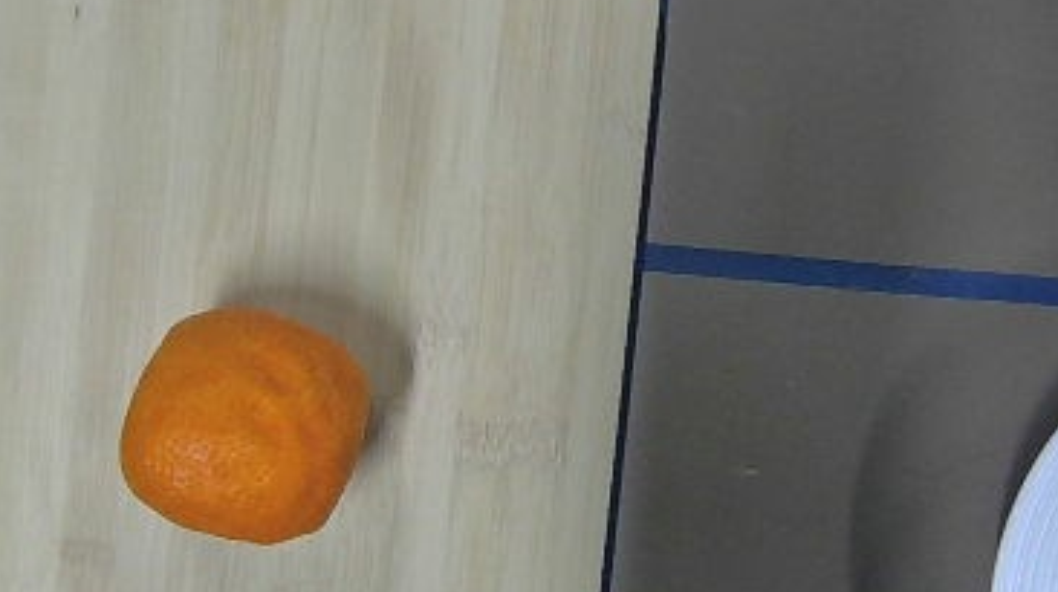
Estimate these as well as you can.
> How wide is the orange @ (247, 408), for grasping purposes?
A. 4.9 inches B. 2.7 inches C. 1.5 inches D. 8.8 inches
B
